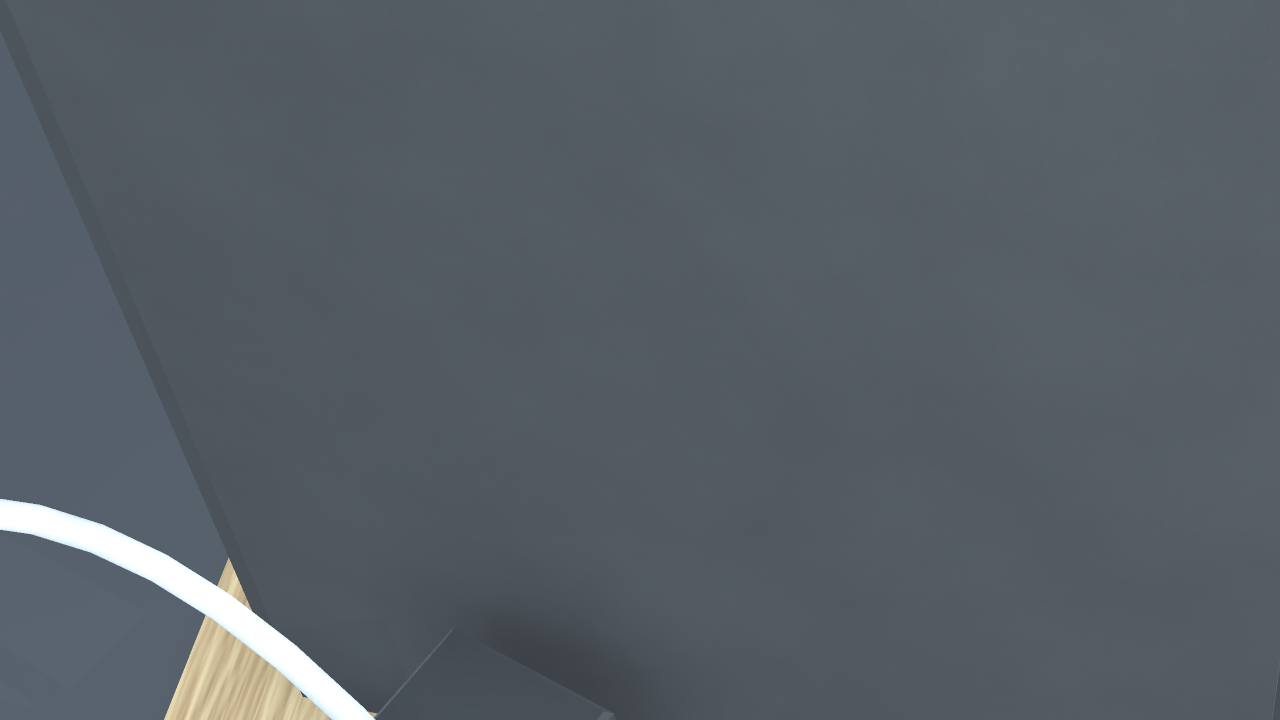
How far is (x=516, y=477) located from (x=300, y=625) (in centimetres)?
13.8

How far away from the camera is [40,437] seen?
2.762ft

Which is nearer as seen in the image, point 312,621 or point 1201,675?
point 1201,675

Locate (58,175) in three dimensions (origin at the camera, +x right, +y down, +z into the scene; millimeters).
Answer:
(-254, -81, 951)

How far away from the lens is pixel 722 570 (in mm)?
602

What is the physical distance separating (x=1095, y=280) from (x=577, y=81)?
0.400ft

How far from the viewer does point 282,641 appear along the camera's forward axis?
2.040 ft

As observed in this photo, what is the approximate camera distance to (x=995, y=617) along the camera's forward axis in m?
0.577

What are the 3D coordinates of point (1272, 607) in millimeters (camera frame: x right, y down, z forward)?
(156, 61, 536)

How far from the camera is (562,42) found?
0.475m

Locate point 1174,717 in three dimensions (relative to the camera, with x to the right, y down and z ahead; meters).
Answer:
(0.143, 0.096, 0.583)

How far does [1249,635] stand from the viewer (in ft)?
1.794

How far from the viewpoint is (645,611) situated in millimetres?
631

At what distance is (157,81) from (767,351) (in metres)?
0.163

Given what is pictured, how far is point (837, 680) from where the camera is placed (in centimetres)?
62.4

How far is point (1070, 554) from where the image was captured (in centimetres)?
54.7

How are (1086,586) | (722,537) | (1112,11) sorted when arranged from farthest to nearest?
(722,537) → (1086,586) → (1112,11)

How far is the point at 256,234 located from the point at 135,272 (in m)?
0.049

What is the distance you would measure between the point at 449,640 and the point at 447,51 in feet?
0.731

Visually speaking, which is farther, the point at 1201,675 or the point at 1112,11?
the point at 1201,675

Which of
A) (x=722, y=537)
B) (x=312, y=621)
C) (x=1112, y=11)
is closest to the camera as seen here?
(x=1112, y=11)
